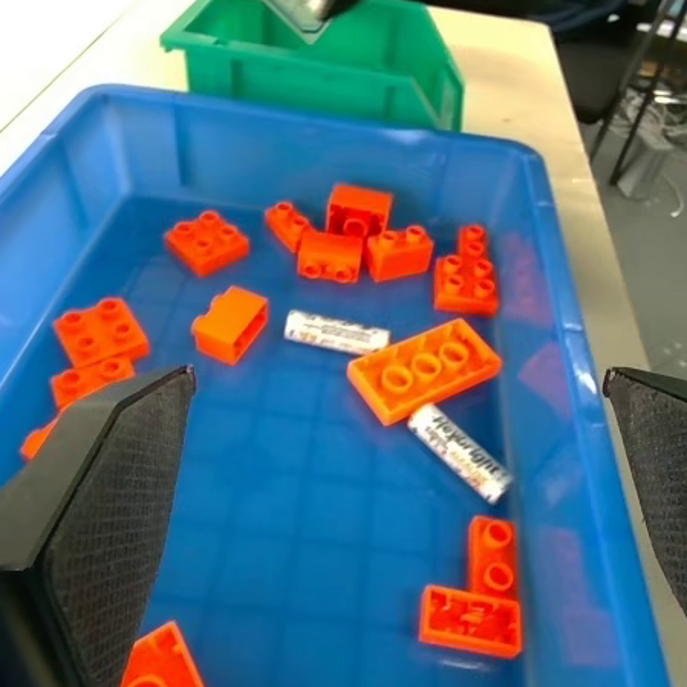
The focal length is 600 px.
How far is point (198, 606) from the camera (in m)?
0.19
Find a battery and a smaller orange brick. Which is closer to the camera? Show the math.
Battery: pixel (432, 426), depth ≈ 23.0 cm
Smaller orange brick: pixel (234, 319), depth ≈ 25.6 cm
Compare the depths: 23.0 < 25.6
Answer: battery
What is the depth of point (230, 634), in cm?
18.2
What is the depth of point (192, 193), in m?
0.33
